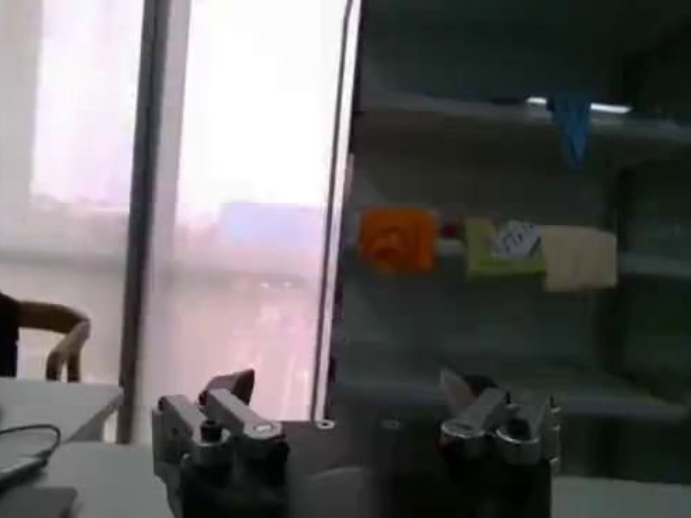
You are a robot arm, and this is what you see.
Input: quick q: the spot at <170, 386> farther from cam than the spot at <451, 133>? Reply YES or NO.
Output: YES.
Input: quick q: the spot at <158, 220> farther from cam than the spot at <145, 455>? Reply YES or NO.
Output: YES.
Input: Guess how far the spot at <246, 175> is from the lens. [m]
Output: ~1.68 m.
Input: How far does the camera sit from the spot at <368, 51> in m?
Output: ~1.52 m.
